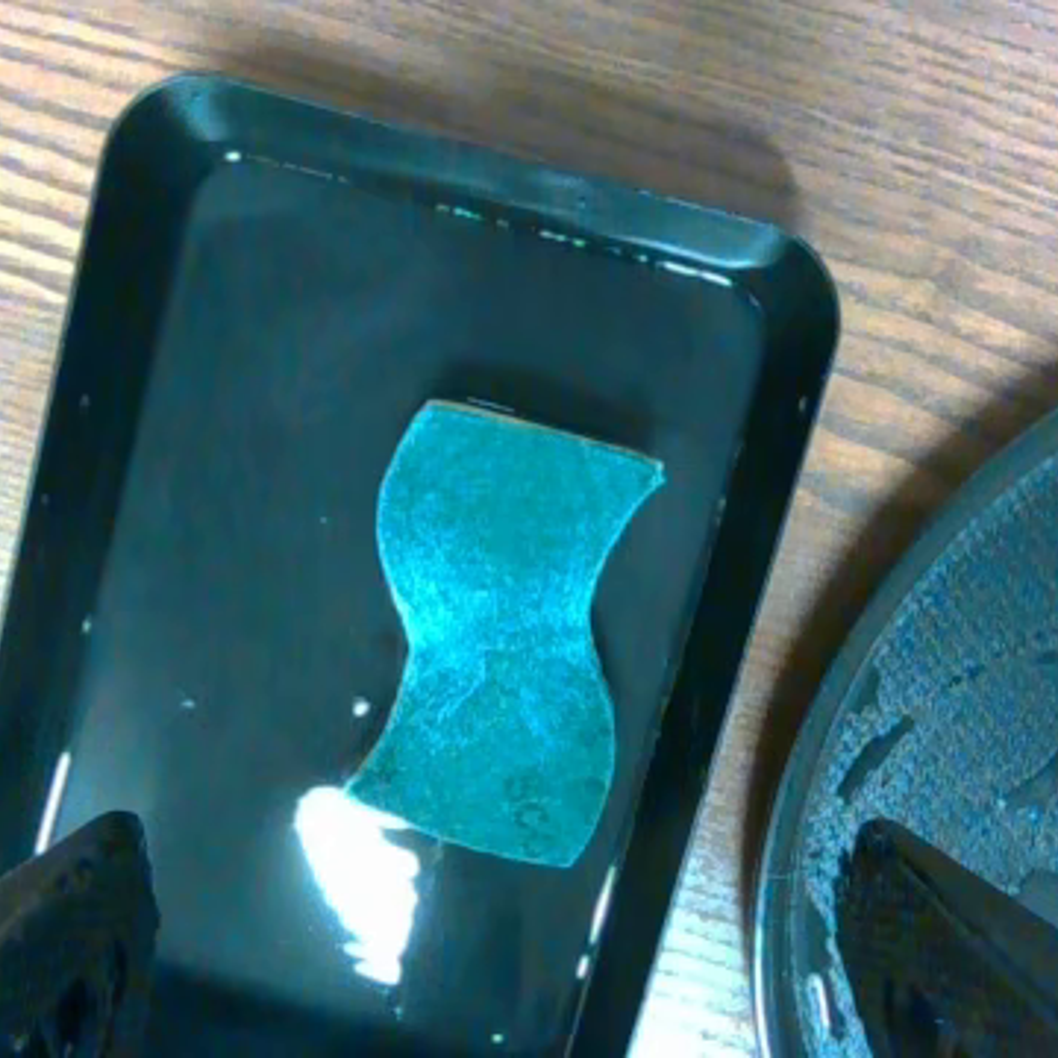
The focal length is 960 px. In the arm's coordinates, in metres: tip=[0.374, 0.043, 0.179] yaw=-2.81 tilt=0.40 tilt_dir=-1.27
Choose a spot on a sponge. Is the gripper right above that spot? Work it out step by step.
Sponge: pixel (498, 662)
Going straight down, the gripper lands at: (486, 621)
Offset right in the image: about 0.004 m
Offset up in the image: about -0.011 m
Image right, in the arm's axes = (cos(yaw), sin(yaw)) = (cos(-2.81), sin(-2.81)) = (-0.946, -0.326)
Image up, in the arm's axes = (-sin(yaw), cos(yaw)) = (0.326, -0.946)
Move = offset right * image right + offset up * image up = 0.004 * (-0.946, -0.326) + (-0.011) * (0.326, -0.946) = (-0.007, 0.009) m
Goal = tip + move = (0.374, 0.043) + (-0.007, 0.009) = (0.367, 0.052) m
Length of the move = sqrt((-0.007)^2 + 0.009^2) = 0.011 m
Lined up (within 0.02 m)? 0.011 < 0.02, so yes
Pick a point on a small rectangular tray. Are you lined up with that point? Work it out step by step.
Small rectangular tray: pixel (113, 530)
Going straight down, the gripper lands at: (486, 621)
Offset right in the image: about -0.110 m
Offset up in the image: about 0.022 m
Image right, in the arm's axes = (cos(yaw), sin(yaw)) = (cos(-2.81), sin(-2.81)) = (-0.946, -0.326)
Image up, in the arm's axes = (-sin(yaw), cos(yaw)) = (0.326, -0.946)
Move = offset right * image right + offset up * image up = -0.110 * (-0.946, -0.326) + 0.022 * (0.326, -0.946) = (0.111, 0.015) m
Goal = tip + move = (0.374, 0.043) + (0.111, 0.015) = (0.485, 0.058) m
Length of the move = sqrt(0.111^2 + 0.015^2) = 0.112 m
Lined up (within 0.02 m)? 0.112 >= 0.02, so no
